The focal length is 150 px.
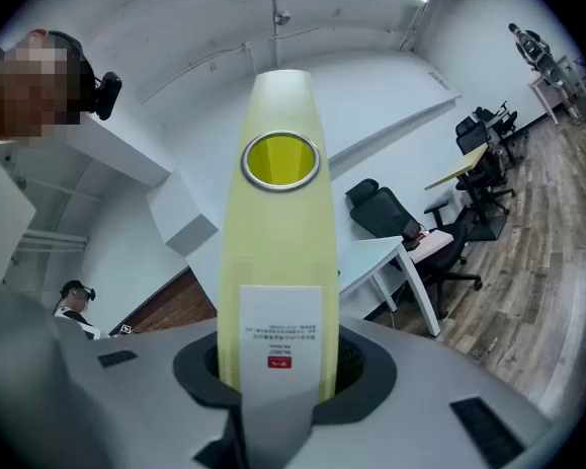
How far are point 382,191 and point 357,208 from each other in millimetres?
332

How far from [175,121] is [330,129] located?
70.70 inches

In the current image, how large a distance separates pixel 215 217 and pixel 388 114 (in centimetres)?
219.9

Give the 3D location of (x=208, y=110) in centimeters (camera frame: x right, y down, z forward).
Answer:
(-94.0, -141.1, 130.9)

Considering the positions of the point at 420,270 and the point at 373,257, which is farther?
the point at 420,270

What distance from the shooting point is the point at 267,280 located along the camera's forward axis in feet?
0.22

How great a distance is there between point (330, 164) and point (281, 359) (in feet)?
5.31

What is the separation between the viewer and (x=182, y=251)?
109.9 centimetres

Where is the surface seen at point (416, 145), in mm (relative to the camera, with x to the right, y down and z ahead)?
(1605, -1139, 1510)

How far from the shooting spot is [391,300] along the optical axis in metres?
1.20

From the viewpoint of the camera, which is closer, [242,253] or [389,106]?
[242,253]

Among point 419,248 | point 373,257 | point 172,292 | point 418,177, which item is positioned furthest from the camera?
point 418,177

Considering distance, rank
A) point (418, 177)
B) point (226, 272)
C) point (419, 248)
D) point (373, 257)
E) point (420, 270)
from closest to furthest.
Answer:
point (226, 272) → point (373, 257) → point (419, 248) → point (420, 270) → point (418, 177)

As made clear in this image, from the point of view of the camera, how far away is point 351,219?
138.0 centimetres

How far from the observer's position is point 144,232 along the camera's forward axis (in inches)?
46.69

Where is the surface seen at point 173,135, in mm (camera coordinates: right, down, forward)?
(-1340, -1129, 1262)

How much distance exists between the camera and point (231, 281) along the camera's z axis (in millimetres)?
66

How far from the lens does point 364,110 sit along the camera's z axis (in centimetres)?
136.4

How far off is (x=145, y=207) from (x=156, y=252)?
52.0 centimetres

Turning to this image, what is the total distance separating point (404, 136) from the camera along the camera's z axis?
1513 mm

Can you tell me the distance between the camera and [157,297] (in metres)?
1.26

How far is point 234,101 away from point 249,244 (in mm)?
2059

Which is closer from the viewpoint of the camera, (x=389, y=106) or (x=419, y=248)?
(x=419, y=248)
